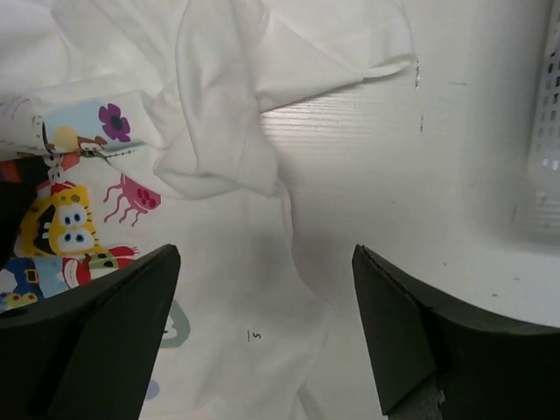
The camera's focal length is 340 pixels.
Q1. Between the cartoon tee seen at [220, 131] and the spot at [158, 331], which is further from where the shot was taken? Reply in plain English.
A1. The cartoon tee seen at [220, 131] is the more distant one.

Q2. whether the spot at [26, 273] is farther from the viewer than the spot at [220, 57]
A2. yes

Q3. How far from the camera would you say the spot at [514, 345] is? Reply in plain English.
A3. Roughly 48 millimetres.

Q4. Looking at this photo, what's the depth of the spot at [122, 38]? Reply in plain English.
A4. Looks like 235 millimetres.

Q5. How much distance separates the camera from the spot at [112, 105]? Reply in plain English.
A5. About 240 millimetres.

